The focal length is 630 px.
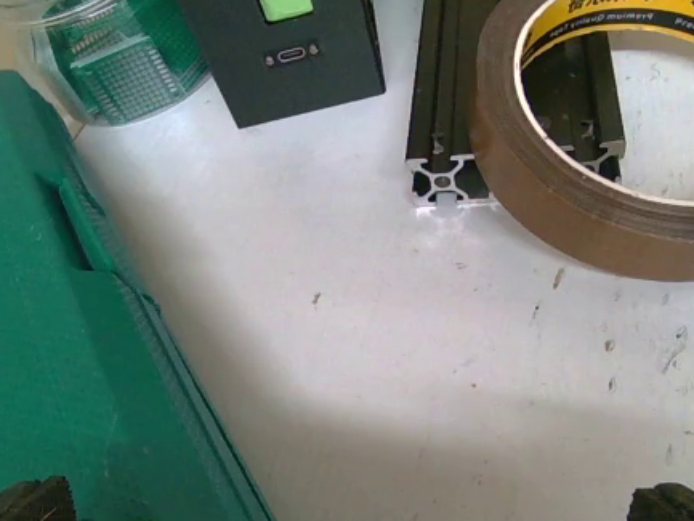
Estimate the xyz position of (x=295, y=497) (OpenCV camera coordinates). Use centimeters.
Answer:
(-1.2, 5.7, 14.8)

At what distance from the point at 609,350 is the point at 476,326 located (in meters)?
0.033

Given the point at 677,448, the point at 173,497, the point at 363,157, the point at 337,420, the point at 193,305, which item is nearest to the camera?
the point at 173,497

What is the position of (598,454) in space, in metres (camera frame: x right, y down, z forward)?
(0.056, 0.043, 0.136)

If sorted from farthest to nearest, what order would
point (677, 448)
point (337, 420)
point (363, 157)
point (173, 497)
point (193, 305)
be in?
point (363, 157) > point (193, 305) > point (337, 420) > point (677, 448) > point (173, 497)

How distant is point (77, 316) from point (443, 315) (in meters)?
0.091

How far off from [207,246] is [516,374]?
0.361ft

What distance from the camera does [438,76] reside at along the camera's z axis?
205mm

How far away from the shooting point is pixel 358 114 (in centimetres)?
23.2

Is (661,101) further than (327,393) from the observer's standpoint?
Yes

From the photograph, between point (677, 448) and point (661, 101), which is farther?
point (661, 101)

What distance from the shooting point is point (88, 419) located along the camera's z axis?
120mm

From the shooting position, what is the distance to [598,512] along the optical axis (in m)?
0.128

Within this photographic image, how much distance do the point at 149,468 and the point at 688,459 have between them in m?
0.111

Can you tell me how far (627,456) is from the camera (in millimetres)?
134

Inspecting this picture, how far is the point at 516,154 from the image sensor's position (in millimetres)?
150

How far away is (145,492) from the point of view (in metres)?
0.106

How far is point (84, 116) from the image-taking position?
0.877 feet

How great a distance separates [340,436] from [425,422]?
0.022 m

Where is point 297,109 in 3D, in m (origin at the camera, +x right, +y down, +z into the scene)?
(-0.019, -0.056, 0.238)

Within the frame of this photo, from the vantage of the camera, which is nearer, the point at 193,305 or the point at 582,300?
the point at 582,300

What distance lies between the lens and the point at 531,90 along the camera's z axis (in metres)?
0.189

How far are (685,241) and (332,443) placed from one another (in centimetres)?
9.4
